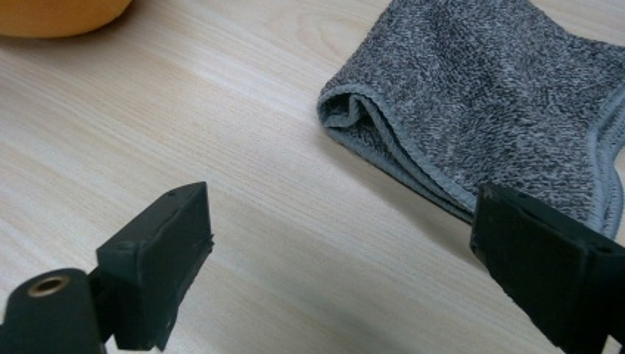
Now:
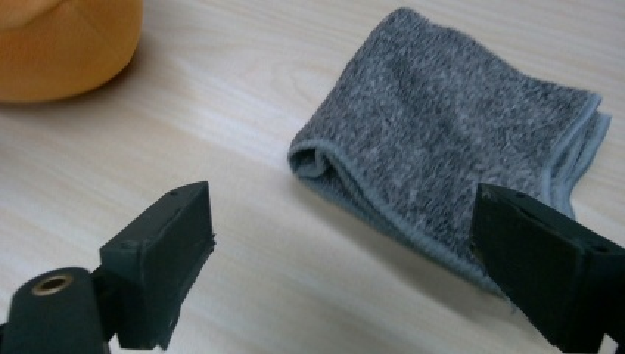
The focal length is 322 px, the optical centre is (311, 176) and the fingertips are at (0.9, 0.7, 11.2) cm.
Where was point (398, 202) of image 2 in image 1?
[436, 155]
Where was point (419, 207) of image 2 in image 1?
[457, 162]
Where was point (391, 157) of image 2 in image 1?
[428, 109]
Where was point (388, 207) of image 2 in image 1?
[425, 159]
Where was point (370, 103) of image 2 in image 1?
[406, 55]
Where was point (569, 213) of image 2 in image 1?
[615, 177]
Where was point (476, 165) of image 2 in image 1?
[522, 119]
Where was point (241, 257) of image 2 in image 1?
[264, 208]
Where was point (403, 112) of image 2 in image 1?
[439, 66]
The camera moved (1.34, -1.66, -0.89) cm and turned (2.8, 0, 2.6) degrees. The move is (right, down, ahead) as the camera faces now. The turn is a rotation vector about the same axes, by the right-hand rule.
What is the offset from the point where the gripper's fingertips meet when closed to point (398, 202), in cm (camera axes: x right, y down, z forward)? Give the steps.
In image 1: (436, 155)
Lens distortion: small
Corrected for the turn = (436, 155) rotated by (-2.8, 0, -2.6) degrees = (435, 165)
Parallax in x = 435 - 398 = 37 px
Pixels from centre = 435 - 311 = 124 px
Depth = (focal length * move right - pixels from centre * move ahead) / parallax = (322 * 1.34 - 124 * (-0.89)) / 37 = (431.48 - (-110.36)) / 37 = 541.84 / 37 = 14.6 cm
Right of the camera = (x - centre x) * depth / focal length = (398 - 311) * 14.6 / 322 = 3.9 cm
Down from the camera = (y - centre y) * depth / focal length = (202 - 176) * 14.6 / 322 = 1.2 cm
From the fingertips = (right, down, depth) - fingertips = (3.9, 1.2, 14.6) - (0.9, 0.7, 11.2) = (3.0, 0.5, 3.4) cm
Between the fingers? no
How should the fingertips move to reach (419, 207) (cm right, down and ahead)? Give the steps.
In image 1: (457, 162)
Lens distortion: small
Corrected for the turn = (457, 162) rotated by (-2.8, 0, -2.6) degrees = (456, 171)
Parallax in x = 456 - 419 = 37 px
Pixels from centre = 456 - 311 = 145 px
Depth = (focal length * move right - pixels from centre * move ahead) / parallax = (322 * 1.34 - 145 * (-0.89)) / 37 = (431.48 - (-129.05)) / 37 = 560.53 / 37 = 15.1 cm
Right of the camera = (x - centre x) * depth / focal length = (419 - 311) * 15.1 / 322 = 5.1 cm
Down from the camera = (y - centre y) * depth / focal length = (207 - 176) * 15.1 / 322 = 1.5 cm
From the fingertips = (right, down, depth) - fingertips = (5.1, 1.5, 15.1) - (0.9, 0.7, 11.2) = (4.2, 0.8, 3.9) cm
Between the fingers? no
